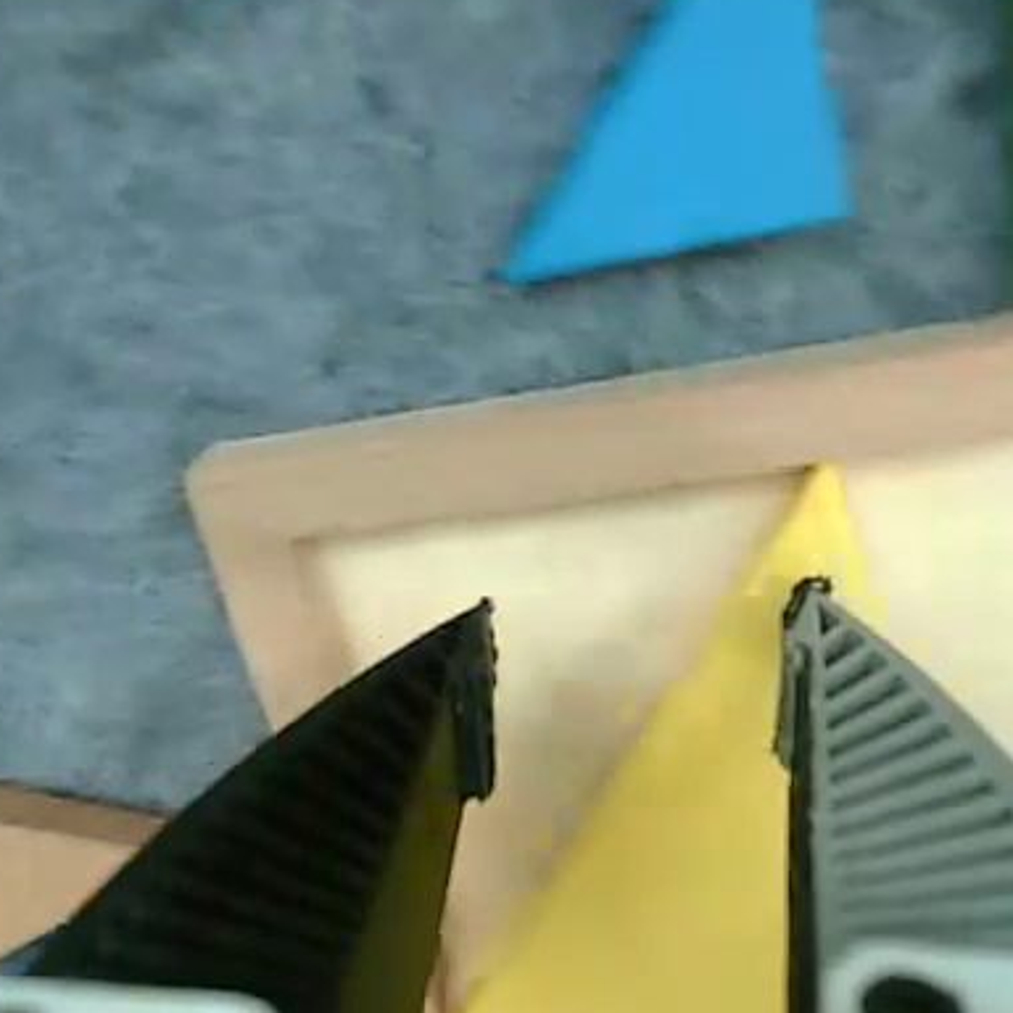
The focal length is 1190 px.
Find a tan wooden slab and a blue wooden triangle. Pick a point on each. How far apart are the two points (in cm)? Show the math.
Tan wooden slab: pixel (1, 869), depth ≈ 15.2 cm
Blue wooden triangle: pixel (710, 88), depth ≈ 10.9 cm
Gap across the image ≈ 12.0 cm
Depth gap = 15.2 - 10.9 = 4.3 cm
Total distance = sqrt(gap across the image^2 + depth gap^2) = sqrt(12.0^2 + 4.3^2) = 12.7 cm
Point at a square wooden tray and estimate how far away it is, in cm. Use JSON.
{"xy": [763, 402], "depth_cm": 12.2}
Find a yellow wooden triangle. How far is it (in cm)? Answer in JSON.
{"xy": [697, 879], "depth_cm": 14.8}
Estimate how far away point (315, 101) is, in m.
0.119
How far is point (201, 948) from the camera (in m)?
0.082
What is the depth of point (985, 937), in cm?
8.0
